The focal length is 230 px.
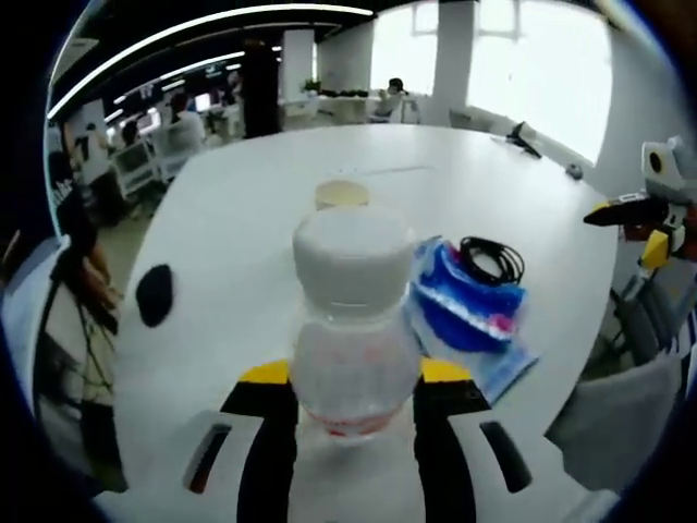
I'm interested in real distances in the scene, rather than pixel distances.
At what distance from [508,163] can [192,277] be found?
1.071 meters

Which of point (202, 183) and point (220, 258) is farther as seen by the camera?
point (202, 183)

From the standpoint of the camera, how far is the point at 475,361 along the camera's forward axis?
0.635 feet

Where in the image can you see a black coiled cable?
(492,259)

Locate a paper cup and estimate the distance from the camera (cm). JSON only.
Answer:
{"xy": [342, 194], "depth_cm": 27.7}

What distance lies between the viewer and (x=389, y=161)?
1.922ft

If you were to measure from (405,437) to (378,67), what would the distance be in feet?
15.964

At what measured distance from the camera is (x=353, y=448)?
0.474 feet

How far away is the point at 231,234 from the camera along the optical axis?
33.7 cm

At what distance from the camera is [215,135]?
181.8cm

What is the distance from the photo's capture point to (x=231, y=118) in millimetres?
2437

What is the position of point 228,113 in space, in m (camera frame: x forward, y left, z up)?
(2.371, 1.777, 2.034)

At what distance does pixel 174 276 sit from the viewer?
26.6cm

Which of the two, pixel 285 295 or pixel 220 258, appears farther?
pixel 220 258

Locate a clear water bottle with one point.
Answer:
[351, 338]

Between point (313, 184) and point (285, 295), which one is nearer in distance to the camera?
point (285, 295)

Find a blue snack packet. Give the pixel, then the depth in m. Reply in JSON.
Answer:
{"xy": [466, 318], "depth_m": 0.211}

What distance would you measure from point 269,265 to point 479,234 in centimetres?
34.0

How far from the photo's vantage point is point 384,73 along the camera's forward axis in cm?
315.7

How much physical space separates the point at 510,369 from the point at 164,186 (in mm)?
2775

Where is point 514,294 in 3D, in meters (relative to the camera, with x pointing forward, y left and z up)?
(0.211, -0.175, -0.038)
